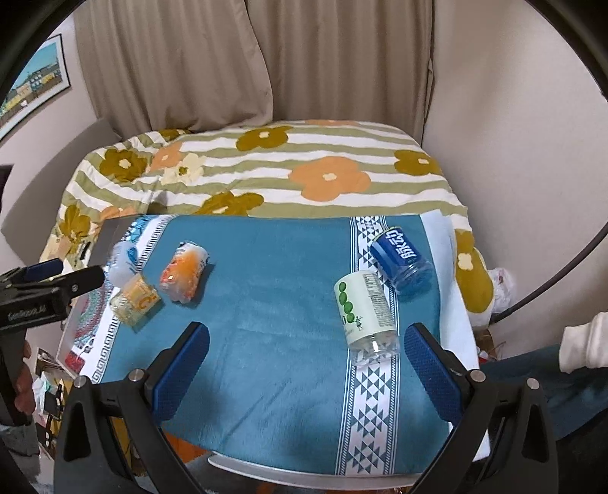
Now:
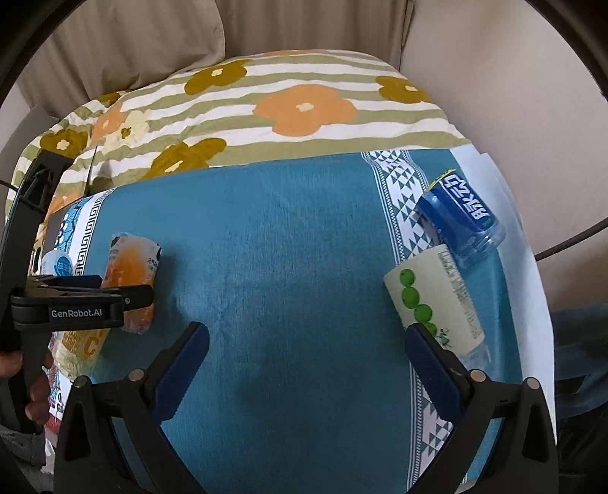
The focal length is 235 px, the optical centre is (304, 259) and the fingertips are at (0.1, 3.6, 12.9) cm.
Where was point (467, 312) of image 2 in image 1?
[377, 309]
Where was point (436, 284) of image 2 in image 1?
[358, 290]
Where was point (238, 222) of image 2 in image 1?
[259, 251]
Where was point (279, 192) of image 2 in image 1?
[287, 237]
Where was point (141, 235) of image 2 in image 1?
[199, 245]
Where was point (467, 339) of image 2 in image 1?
[375, 326]
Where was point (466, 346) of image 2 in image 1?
[374, 330]
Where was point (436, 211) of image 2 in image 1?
[379, 254]
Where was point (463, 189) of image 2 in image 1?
[398, 239]
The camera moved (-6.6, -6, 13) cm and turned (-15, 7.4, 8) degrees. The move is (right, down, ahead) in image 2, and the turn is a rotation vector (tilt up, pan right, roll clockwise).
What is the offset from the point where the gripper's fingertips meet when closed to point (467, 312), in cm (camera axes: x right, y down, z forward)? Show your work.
In image 1: (377, 309)
Lens distortion: too large to triangulate
Estimated depth ≈ 13.6 cm
Right of the camera ≈ 11.7 cm
Down from the camera ≈ 3.8 cm
Offset = (right, down, depth) − fingertips = (11.7, 3.8, 13.6) − (0.1, 3.6, 12.9) = (11.6, 0.2, 0.7) cm
Between the fingers? no
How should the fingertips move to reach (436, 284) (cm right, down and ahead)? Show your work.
In image 1: (358, 290)
Lens distortion: too large to triangulate
Estimated depth ≈ 14.7 cm
Right of the camera ≈ 9.3 cm
Down from the camera ≈ 1.7 cm
Offset = (right, down, depth) − fingertips = (9.3, 1.7, 14.7) − (0.1, 3.6, 12.9) = (9.2, -1.9, 1.8) cm
Between the fingers? no
